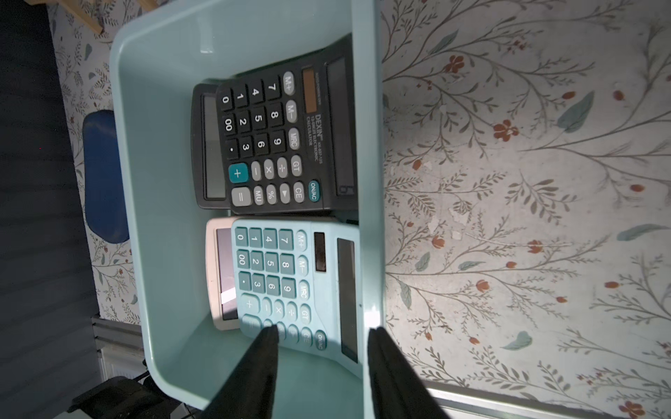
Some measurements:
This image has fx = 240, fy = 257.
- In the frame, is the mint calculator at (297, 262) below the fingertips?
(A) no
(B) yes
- (A)
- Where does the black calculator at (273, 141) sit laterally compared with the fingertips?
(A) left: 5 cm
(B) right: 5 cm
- (A)
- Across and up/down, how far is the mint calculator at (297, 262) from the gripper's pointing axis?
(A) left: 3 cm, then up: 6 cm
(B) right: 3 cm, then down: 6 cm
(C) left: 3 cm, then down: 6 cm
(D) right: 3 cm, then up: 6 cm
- (C)
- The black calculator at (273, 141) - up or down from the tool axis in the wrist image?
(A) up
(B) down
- (A)
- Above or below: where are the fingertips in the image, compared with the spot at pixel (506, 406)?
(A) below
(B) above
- (B)
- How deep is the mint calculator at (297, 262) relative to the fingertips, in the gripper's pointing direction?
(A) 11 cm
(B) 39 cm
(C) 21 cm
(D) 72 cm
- (A)
